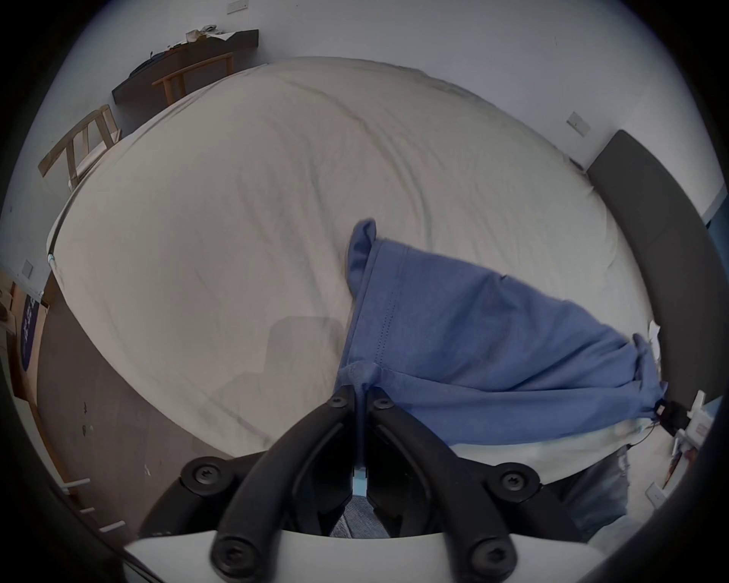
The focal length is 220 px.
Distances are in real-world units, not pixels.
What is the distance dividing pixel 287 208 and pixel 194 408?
0.557ft

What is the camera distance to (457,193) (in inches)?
8.72

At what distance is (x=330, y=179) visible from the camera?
19.5 cm

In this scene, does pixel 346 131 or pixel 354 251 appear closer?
pixel 354 251

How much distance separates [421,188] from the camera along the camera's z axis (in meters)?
0.211

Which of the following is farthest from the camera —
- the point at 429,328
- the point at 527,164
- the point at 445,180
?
the point at 527,164

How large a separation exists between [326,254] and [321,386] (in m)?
0.093

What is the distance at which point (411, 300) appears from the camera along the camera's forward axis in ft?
0.459

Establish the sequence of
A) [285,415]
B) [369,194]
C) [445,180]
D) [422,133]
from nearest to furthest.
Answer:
[285,415] < [369,194] < [445,180] < [422,133]

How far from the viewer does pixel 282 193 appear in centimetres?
17.8

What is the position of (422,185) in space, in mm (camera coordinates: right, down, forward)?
(63, -118, 213)

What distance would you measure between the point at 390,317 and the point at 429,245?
81 mm

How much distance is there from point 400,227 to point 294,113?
28.8 centimetres

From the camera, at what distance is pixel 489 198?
235 mm

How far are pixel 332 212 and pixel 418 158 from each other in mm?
157

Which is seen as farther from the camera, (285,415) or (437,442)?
(285,415)

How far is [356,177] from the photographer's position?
20.1cm

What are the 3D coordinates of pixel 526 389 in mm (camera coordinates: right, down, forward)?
(140, 84, 140)

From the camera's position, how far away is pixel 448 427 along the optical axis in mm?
119

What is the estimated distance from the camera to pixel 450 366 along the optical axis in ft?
0.455

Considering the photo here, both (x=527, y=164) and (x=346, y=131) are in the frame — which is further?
(x=527, y=164)

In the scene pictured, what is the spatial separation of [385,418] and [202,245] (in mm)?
182

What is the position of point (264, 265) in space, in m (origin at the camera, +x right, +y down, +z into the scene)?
(-0.074, -0.020, 0.146)
